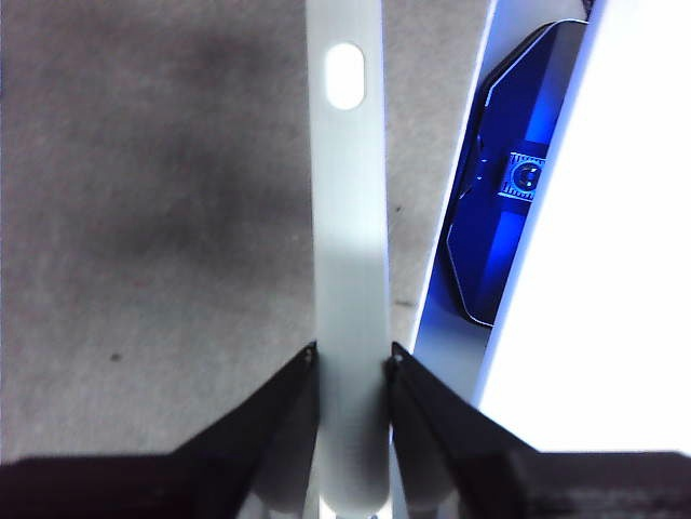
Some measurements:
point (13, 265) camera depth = 11in
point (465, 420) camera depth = 4in
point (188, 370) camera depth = 10in
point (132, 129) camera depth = 10in
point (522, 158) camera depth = 32in
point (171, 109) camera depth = 10in
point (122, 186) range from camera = 10in
